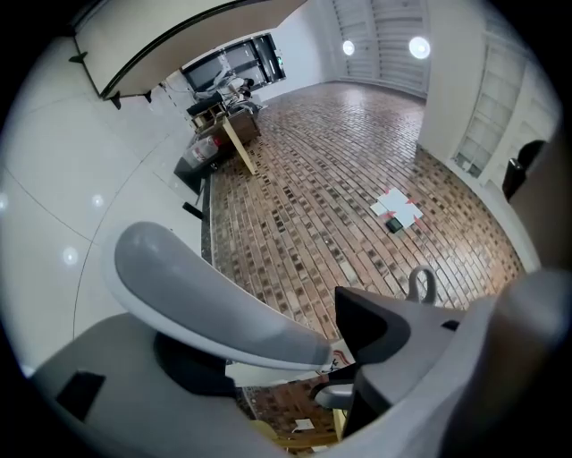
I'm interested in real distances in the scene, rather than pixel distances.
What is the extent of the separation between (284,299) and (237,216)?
79.0 cm

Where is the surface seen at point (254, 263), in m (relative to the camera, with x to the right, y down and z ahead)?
(-0.220, 0.254, 0.878)

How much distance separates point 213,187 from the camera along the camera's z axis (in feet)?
5.022

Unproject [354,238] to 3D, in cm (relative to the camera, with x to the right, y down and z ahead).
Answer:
(41.0, 7.6, 76.7)

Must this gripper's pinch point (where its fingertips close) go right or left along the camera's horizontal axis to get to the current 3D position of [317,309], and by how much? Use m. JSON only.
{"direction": "right", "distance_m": 0.156}

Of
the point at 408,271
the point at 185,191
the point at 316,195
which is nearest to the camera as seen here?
the point at 408,271

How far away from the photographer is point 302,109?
2.170 meters

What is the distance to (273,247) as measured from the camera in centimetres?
90.1

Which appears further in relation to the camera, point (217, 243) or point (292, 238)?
point (217, 243)

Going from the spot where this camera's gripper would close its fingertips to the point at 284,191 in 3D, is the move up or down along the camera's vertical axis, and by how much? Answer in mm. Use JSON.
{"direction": "up", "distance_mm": 343}

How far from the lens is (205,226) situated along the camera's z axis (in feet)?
3.924

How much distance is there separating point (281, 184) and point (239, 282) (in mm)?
867

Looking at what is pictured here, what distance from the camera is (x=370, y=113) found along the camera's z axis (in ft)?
4.941

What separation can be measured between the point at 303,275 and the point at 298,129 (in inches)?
76.03

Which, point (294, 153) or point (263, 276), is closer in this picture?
point (263, 276)

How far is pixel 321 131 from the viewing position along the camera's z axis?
1.505 metres

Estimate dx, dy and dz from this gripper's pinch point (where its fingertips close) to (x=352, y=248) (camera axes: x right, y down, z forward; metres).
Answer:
(0.379, 0.079, 0.633)

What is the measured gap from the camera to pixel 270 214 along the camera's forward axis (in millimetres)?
1049

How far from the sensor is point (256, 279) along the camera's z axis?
82.0 cm

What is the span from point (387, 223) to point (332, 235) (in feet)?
1.196

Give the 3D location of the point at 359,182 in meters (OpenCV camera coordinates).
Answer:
(0.570, -0.343, 0.953)

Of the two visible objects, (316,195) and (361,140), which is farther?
(361,140)

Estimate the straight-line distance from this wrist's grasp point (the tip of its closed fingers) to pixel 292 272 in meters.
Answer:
0.708

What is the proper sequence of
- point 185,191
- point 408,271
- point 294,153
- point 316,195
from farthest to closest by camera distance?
1. point 294,153
2. point 185,191
3. point 316,195
4. point 408,271

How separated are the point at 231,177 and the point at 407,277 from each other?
1851 mm

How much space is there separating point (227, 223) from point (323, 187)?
2.873 ft

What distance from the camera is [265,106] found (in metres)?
3.217
